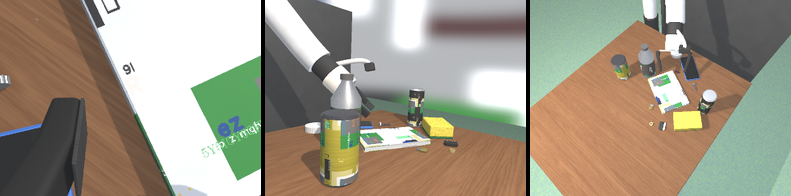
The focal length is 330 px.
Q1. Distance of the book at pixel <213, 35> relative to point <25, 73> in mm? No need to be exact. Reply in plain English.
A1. approx 108 millimetres

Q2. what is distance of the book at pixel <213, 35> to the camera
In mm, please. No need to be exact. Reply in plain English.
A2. It's about 184 millimetres away.

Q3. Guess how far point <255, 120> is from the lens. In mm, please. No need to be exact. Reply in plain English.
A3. 179 millimetres, roughly.

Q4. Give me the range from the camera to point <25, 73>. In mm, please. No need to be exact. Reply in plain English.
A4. Maybe 186 millimetres.

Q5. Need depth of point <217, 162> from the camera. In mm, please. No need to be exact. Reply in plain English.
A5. About 174 millimetres.

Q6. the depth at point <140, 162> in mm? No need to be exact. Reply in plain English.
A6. Around 184 millimetres.

